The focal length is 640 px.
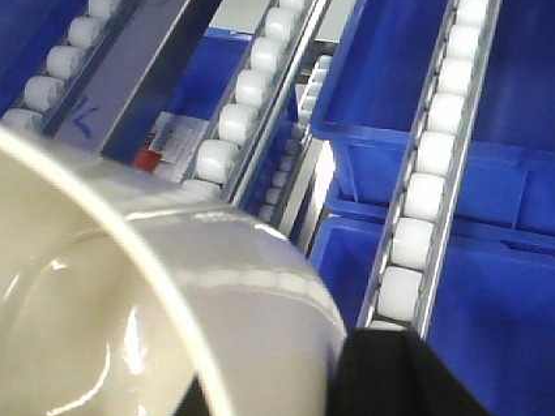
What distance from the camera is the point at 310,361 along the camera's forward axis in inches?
3.99

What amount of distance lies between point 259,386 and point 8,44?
1.601 ft

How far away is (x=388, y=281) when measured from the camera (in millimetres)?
378

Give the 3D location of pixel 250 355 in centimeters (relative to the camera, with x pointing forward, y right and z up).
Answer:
(8.3, -0.3, -1.9)

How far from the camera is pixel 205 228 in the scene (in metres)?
0.098

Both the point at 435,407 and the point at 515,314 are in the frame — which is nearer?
the point at 435,407

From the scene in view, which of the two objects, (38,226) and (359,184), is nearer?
(38,226)

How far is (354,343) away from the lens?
107 millimetres

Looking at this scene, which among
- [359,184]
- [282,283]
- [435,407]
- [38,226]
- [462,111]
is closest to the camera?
[435,407]

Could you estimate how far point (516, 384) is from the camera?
79.7cm

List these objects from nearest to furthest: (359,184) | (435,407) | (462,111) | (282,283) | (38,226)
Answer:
(435,407)
(282,283)
(38,226)
(462,111)
(359,184)

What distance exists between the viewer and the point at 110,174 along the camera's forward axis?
0.093 meters

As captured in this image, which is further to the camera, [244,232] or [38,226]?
[38,226]

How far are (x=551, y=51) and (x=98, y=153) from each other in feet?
2.427

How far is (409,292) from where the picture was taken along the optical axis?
1.225 feet

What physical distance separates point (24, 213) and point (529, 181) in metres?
0.640

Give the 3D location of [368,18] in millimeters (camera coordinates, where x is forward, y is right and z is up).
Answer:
(859, 122, 254)

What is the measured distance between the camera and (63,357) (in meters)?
0.163

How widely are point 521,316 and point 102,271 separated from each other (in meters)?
0.781

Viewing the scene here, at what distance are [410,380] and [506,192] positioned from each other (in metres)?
0.679

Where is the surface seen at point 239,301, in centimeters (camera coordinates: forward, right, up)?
(8.7, -0.5, -1.3)

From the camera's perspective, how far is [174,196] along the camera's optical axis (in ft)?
0.351
